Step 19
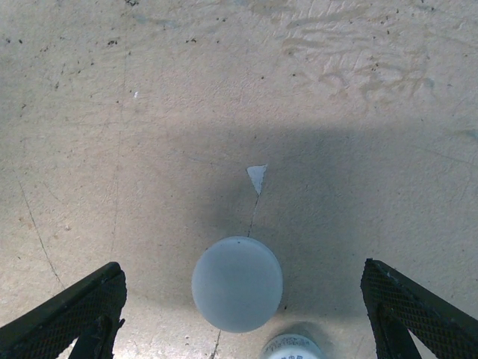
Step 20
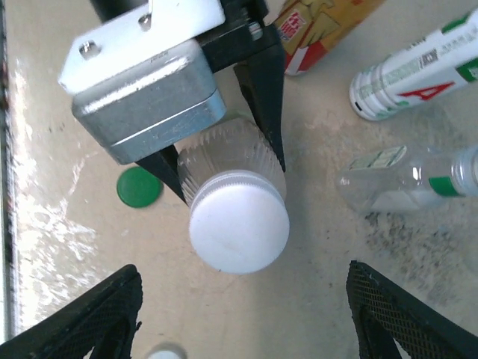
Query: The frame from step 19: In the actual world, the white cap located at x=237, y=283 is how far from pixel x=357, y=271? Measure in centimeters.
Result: 5.5
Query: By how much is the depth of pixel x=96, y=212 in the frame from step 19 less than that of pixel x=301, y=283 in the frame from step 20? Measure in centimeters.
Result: 18.3
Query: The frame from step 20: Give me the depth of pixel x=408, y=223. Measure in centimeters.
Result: 38.1
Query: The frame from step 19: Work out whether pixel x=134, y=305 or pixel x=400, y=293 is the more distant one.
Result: pixel x=134, y=305
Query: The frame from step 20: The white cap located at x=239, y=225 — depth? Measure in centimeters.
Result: 11.3
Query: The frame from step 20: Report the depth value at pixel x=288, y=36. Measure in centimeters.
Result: 28.8
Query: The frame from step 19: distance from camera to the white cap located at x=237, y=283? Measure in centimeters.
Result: 11.9
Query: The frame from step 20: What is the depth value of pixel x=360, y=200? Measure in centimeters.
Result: 34.1
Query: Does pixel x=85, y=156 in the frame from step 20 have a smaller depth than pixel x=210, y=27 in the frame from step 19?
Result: No.
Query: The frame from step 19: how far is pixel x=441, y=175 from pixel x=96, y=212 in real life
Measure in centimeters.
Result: 16.7
